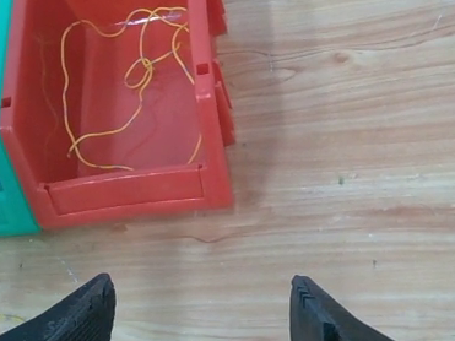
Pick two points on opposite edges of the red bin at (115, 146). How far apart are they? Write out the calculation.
Physical size: about 12.3 cm
Edge pixels: (4, 83), (219, 67)
Size in the image = sqrt((219 - 4)^2 + (83 - 67)^2) = 216 px
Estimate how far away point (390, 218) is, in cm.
30.5
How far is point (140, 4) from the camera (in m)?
0.38
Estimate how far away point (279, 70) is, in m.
0.36
